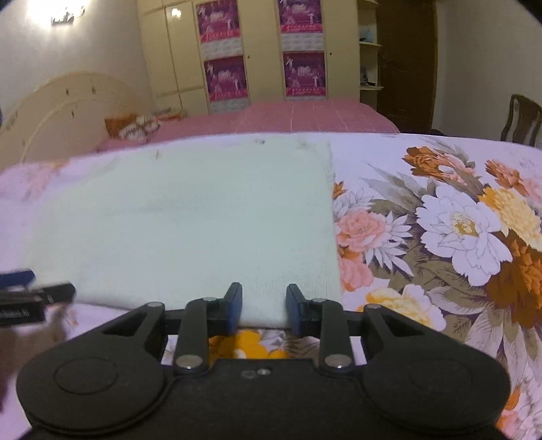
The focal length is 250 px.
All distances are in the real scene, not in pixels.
**Checking: how far is the spot at pixel (187, 107) from the spot at pixel (166, 237)? No need to be exact.**
2.56 metres.

**Checking: how far is the floral sheet at (440, 230) from my camera right now? No need to be exact. Don't guess: give "n/a" if it isn't shown.**
0.21 metres.

